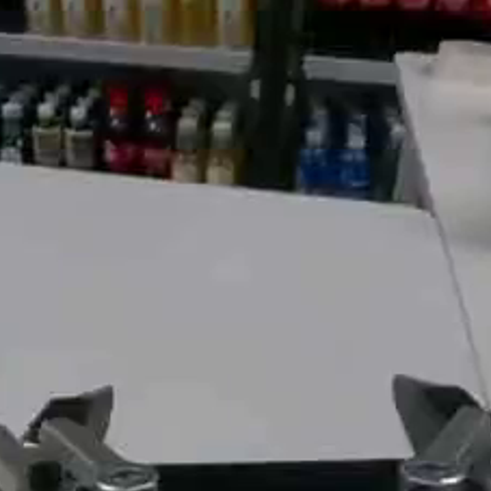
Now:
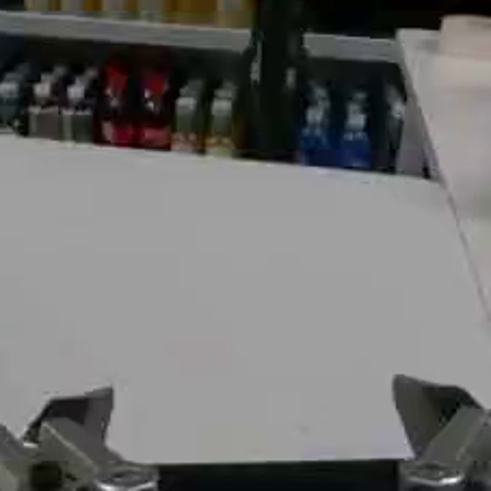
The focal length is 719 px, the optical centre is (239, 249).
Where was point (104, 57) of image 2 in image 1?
[106, 78]
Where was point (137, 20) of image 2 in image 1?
[138, 42]
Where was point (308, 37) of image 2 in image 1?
[307, 60]
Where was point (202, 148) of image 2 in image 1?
[203, 168]
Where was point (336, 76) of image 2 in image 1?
[335, 95]
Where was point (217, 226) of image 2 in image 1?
[209, 253]
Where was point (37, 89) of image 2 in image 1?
[41, 109]
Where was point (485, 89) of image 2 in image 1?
[480, 115]
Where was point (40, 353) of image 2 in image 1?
[30, 382]
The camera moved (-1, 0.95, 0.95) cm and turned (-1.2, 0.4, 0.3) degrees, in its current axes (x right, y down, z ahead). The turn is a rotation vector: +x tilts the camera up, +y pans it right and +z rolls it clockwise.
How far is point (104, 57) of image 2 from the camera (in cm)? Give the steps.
In image 1: (106, 78)
Lens distortion: small
With the camera's turn undone = (106, 78) rotated by (1.2, -0.4, -0.3) degrees = (99, 62)
Shift in x = 99 − 104 = -5 px, too small to triangulate
Depth ≈ 155.2 cm
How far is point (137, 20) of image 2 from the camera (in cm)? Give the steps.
In image 1: (138, 42)
Lens distortion: small
With the camera's turn undone = (138, 42) rotated by (1.2, -0.4, -0.3) degrees = (131, 26)
Shift in x = 131 − 137 = -6 px, too small to triangulate
Depth ≈ 132.0 cm
